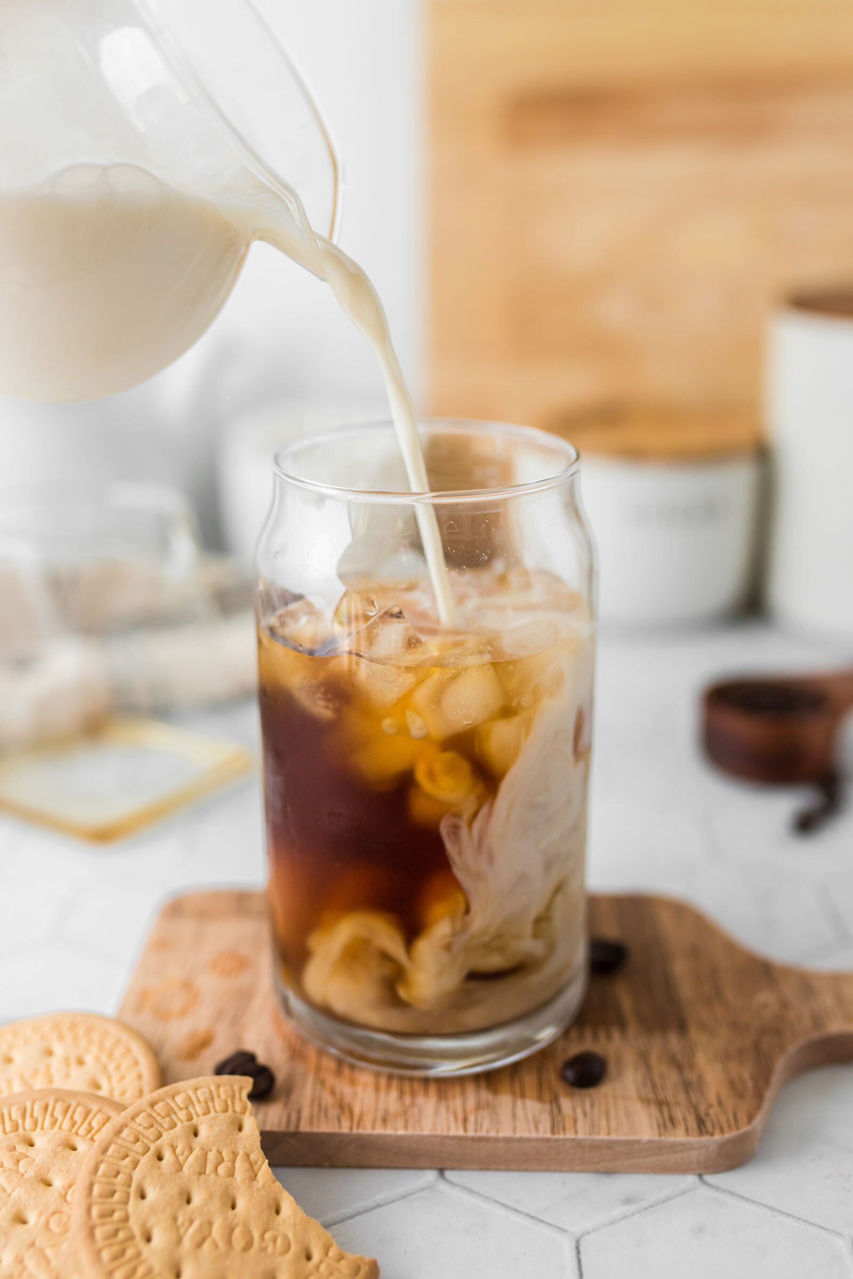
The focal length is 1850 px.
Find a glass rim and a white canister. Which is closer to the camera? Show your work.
Glass rim: at (439, 494), depth ≈ 38.9 cm
White canister: at (672, 513), depth ≈ 72.0 cm
Comparison: 38.9 < 72.0
Closer: glass rim
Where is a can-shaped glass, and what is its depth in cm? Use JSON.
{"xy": [430, 743], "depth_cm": 40.5}
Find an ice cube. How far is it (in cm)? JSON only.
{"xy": [458, 700], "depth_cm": 40.2}
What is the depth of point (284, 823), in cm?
43.1
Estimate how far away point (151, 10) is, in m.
0.381
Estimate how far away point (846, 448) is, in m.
0.710
